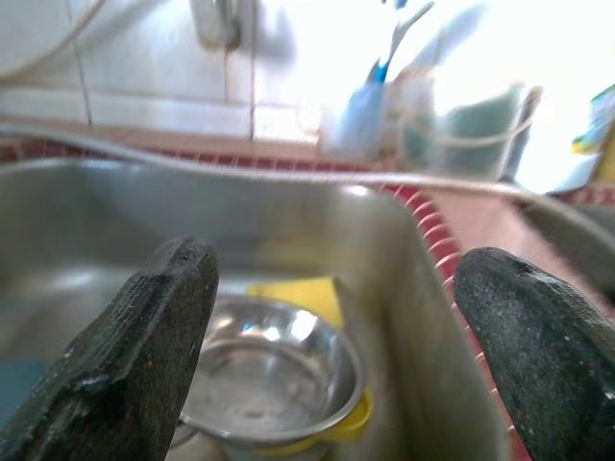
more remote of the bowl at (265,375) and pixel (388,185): pixel (388,185)
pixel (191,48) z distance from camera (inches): 16.0
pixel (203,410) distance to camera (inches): 9.9
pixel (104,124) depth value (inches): 17.6
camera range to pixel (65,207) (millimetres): 389
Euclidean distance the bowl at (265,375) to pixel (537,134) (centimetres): 31.7
